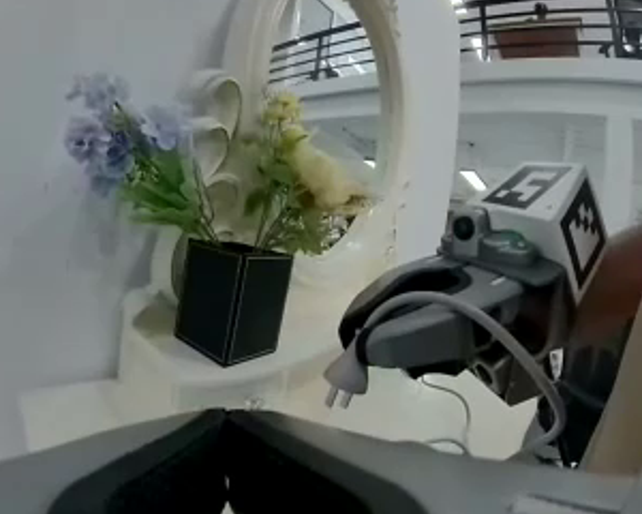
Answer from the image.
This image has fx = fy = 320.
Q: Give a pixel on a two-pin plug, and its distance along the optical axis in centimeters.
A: x=345, y=384, 19.7 cm
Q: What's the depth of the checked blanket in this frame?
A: checked blanket not visible
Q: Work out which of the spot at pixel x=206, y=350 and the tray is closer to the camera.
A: tray not found
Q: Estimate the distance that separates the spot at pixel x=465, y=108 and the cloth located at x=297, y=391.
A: can't see any cloth
